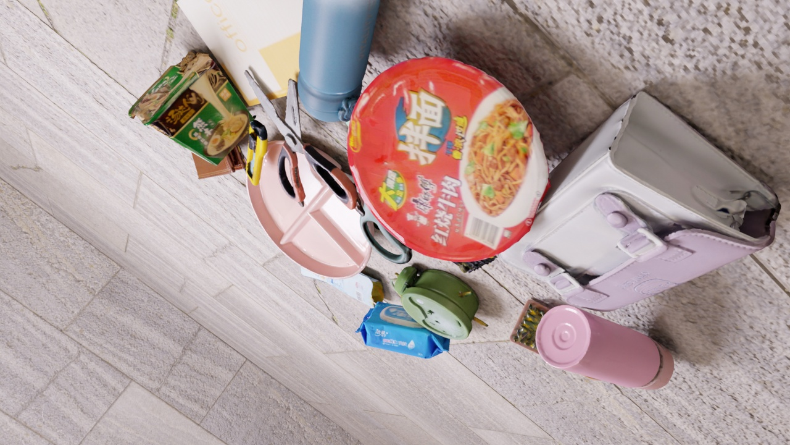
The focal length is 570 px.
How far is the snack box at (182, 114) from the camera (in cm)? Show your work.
Edges: (159, 76), (234, 148)
Physical size parallel to the image plane ≈ 13.2 cm
Apparent size = sqrt((234 - 159)^2 + (148 - 76)^2) = 104 px
Distance from the camera = focal length * physical size / apparent size = 570 * 13.2 / 104 = 72.3 cm
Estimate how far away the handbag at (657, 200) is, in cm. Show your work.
Edges: (704, 136), (570, 305)
Physical size parallel to the image plane ≈ 18.8 cm
Apparent size = sqrt((704 - 570)^2 + (305 - 136)^2) = 216 px
Distance from the camera = focal length * physical size / apparent size = 570 * 18.8 / 216 = 49.6 cm
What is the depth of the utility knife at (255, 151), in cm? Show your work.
Edges: (259, 122), (253, 185)
Physical size parallel to the image plane ≈ 8.4 cm
Apparent size = sqrt((259 - 253)^2 + (185 - 122)^2) = 63 px
Distance from the camera = focal length * physical size / apparent size = 570 * 8.4 / 63 = 76.0 cm
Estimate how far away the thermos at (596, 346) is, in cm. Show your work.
Edges: (537, 327), (671, 377)
Physical size parallel to the image plane ≈ 16.0 cm
Apparent size = sqrt((671 - 537)^2 + (377 - 327)^2) = 143 px
Distance from the camera = focal length * physical size / apparent size = 570 * 16.0 / 143 = 63.8 cm
